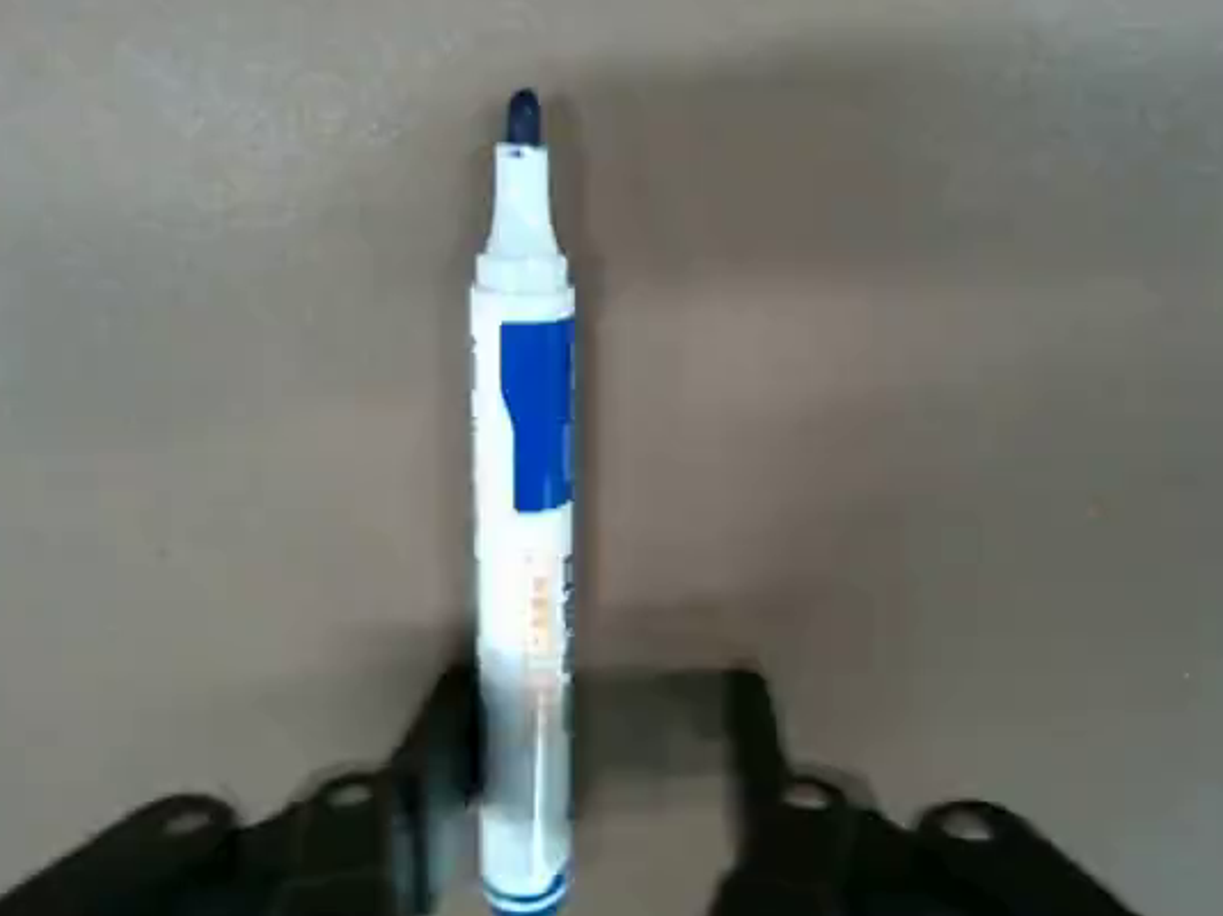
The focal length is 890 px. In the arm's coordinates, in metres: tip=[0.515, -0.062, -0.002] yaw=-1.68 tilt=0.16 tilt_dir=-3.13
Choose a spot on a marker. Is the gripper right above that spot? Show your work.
Marker: pixel (527, 532)
Where the gripper would land: (605, 717)
Offset right in the image: about -0.010 m
Offset up in the image: about 0.042 m
Image right, in the arm's axes = (cos(yaw), sin(yaw)) = (cos(-1.68), sin(-1.68)) = (-0.109, -0.994)
Image up, in the arm's axes = (-sin(yaw), cos(yaw)) = (0.994, -0.109)
Move = offset right * image right + offset up * image up = -0.010 * (-0.109, -0.994) + 0.042 * (0.994, -0.109) = (0.043, 0.005) m
New position = tip + move = (0.515, -0.062) + (0.043, 0.005) = (0.558, -0.057) m
Length of the move = sqrt(0.043^2 + 0.005^2) = 0.043 m
Lined up (within 0.02 m)? 0.043 >= 0.02, so no
